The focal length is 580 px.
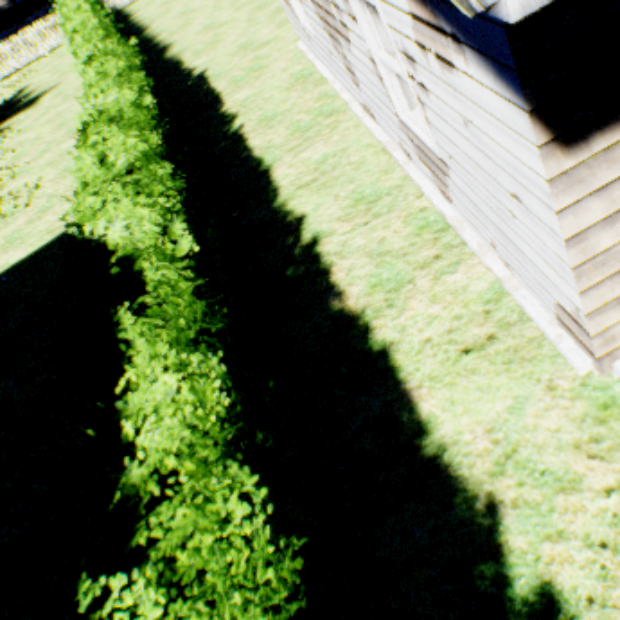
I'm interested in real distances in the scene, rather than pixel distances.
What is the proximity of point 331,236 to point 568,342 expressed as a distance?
131 inches

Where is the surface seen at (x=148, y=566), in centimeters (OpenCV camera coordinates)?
(-71, 113, 288)

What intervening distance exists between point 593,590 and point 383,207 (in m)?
4.45

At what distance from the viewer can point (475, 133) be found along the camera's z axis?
3.68 metres

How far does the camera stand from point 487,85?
2952 mm

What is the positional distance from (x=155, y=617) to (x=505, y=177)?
304 cm

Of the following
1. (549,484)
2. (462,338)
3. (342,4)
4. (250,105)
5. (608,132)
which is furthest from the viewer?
(250,105)

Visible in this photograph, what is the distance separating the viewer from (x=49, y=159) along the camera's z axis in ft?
47.7

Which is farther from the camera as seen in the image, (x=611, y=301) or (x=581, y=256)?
(x=611, y=301)

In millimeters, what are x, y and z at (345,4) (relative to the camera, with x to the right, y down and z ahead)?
(358, -3022, 5271)

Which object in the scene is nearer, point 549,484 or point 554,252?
point 554,252

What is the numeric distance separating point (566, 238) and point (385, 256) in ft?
10.2

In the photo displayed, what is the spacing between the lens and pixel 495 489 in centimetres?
416

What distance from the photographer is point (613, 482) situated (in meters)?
3.81

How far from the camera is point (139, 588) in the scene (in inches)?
120

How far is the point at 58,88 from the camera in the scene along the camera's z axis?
20.1 meters

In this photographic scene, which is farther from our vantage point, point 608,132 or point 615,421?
point 615,421

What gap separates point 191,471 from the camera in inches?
125

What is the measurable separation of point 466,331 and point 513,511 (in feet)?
5.20

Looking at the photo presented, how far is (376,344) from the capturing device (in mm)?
5524

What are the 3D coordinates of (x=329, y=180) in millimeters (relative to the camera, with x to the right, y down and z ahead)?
(294, -1829, 7817)

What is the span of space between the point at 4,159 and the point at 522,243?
1644 centimetres

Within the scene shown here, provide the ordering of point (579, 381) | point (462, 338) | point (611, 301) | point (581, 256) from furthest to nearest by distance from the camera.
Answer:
1. point (462, 338)
2. point (579, 381)
3. point (611, 301)
4. point (581, 256)
